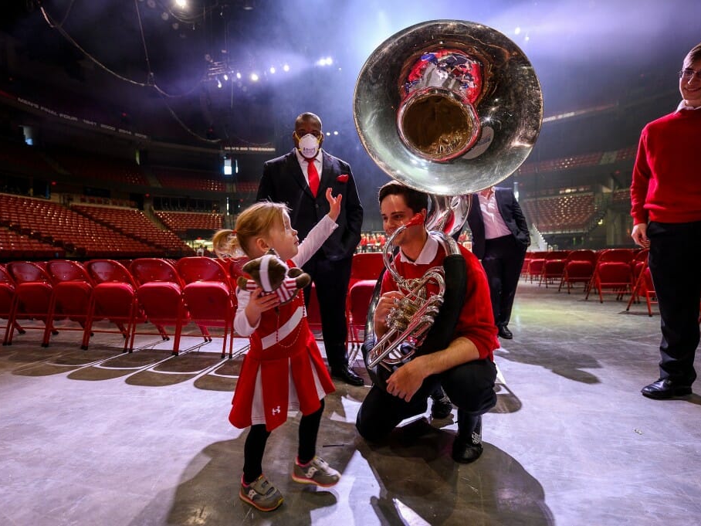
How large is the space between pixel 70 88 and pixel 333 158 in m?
24.8

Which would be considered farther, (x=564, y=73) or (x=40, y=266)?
(x=564, y=73)

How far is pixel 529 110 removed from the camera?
149 centimetres

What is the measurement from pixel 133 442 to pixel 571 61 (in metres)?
24.1

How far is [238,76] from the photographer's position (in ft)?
48.3

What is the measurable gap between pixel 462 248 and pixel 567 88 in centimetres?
2449

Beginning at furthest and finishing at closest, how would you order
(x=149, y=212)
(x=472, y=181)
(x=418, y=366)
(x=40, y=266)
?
(x=149, y=212) > (x=40, y=266) > (x=472, y=181) > (x=418, y=366)

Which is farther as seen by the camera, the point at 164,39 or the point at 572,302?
the point at 164,39

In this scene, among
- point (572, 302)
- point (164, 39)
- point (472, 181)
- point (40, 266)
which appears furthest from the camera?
point (164, 39)

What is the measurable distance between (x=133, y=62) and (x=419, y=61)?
19529 mm

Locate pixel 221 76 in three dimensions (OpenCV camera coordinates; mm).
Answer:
(-5559, -7982, 14422)

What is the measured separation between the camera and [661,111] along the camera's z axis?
18.0m

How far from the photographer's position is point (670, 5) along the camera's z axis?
12689mm

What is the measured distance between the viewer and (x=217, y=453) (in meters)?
1.56

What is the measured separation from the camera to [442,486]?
1319 mm

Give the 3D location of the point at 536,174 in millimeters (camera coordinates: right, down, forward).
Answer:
(10803, -5134, 20084)

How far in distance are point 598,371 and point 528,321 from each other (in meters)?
2.01

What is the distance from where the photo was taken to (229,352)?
3142mm

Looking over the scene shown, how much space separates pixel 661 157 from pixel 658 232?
44 cm

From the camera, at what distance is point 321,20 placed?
10.8 meters

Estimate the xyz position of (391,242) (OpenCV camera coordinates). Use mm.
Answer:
(166, -85, 1382)

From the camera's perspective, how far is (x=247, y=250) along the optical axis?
1.26m

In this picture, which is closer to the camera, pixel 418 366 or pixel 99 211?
pixel 418 366
